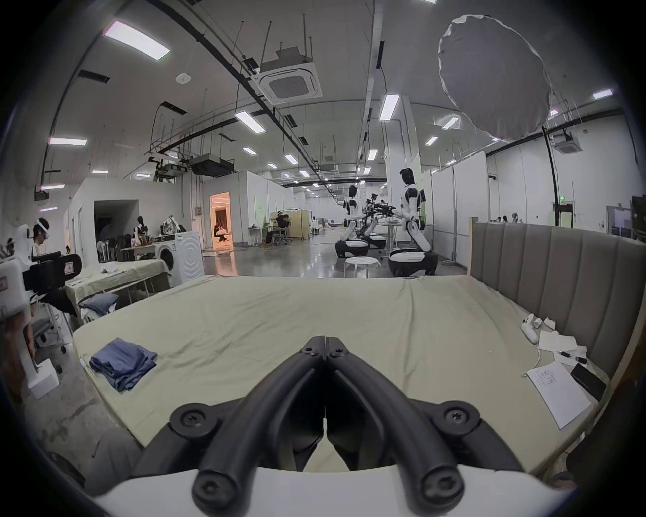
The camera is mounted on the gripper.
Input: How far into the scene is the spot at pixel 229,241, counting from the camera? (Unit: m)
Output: approximately 7.71 m
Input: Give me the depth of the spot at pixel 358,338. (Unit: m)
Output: approximately 0.54 m
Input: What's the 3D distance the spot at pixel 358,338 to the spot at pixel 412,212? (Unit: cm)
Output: approximately 225 cm
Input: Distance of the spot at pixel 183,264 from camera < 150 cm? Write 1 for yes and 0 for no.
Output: 0
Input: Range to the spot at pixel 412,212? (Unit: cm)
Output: approximately 232 cm
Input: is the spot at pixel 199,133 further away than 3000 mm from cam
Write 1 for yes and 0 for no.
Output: 1
